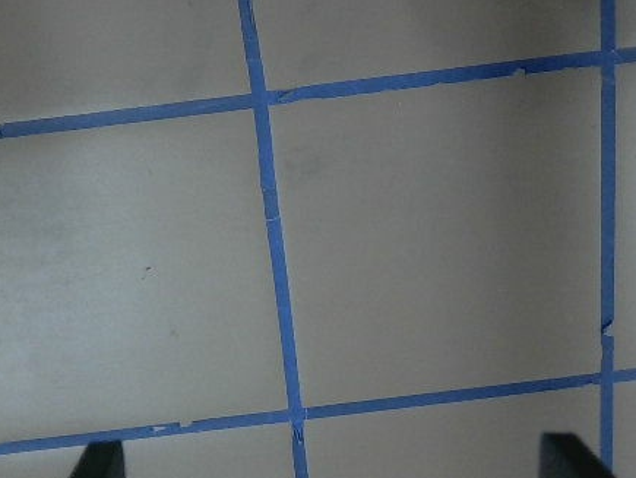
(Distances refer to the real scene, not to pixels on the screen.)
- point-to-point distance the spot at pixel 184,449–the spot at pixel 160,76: 28.2 cm.
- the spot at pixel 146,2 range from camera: 42.7 cm.
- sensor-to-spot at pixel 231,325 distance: 49.8 cm.
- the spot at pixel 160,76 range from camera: 44.1 cm.
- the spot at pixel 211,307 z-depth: 49.3 cm.
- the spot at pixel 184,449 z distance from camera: 52.5 cm.
